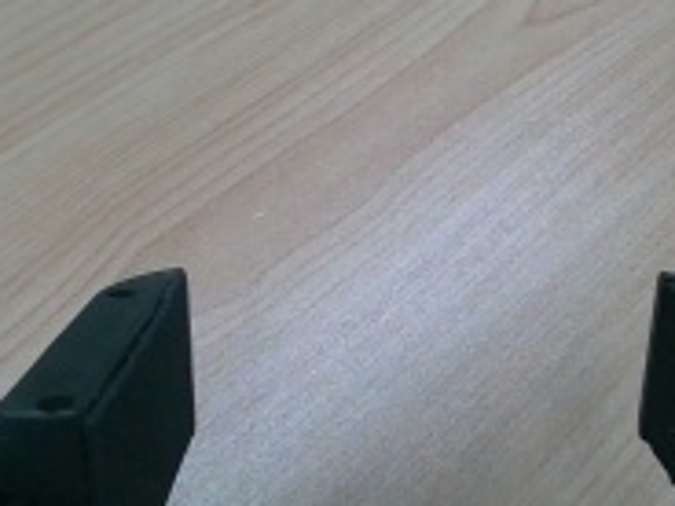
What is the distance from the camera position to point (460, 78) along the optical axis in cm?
18.2

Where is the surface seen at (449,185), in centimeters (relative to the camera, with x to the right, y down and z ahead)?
(2.3, -1.4, 16.3)

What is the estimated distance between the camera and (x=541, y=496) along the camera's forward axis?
0.123 metres

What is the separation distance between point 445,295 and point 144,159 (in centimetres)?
7.1

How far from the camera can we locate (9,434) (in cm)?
6.8

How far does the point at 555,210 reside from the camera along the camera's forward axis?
158 millimetres

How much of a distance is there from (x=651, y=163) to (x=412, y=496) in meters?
0.088

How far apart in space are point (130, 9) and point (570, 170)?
116 millimetres

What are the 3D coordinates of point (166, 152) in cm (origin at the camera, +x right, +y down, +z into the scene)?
(-3.6, -2.1, 17.2)

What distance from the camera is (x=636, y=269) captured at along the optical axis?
0.148 meters

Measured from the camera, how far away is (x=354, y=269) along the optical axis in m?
0.151

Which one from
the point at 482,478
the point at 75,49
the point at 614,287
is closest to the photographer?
the point at 482,478

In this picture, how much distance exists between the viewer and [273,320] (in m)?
0.145

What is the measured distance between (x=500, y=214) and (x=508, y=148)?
18 millimetres

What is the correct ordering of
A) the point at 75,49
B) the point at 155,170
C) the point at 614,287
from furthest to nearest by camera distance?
the point at 75,49, the point at 155,170, the point at 614,287

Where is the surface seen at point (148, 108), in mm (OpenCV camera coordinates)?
(-42, -32, 180)

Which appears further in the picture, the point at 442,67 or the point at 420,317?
the point at 442,67

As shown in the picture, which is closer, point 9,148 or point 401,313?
point 401,313

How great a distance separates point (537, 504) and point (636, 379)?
2.9 cm

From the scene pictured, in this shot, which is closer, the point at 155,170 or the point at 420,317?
the point at 420,317

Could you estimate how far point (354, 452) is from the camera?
0.129m

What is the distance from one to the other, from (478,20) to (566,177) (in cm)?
5.3

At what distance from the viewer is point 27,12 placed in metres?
0.204
